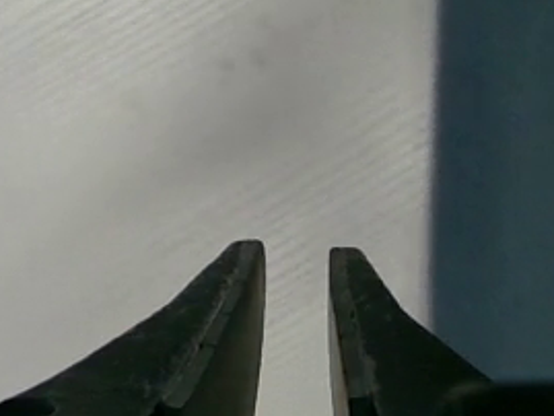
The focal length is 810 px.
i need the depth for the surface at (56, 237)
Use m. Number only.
0.255

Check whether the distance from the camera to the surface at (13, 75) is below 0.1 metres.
no

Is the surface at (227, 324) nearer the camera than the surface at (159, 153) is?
yes

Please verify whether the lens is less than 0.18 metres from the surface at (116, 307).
no

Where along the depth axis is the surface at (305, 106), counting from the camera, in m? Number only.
0.240

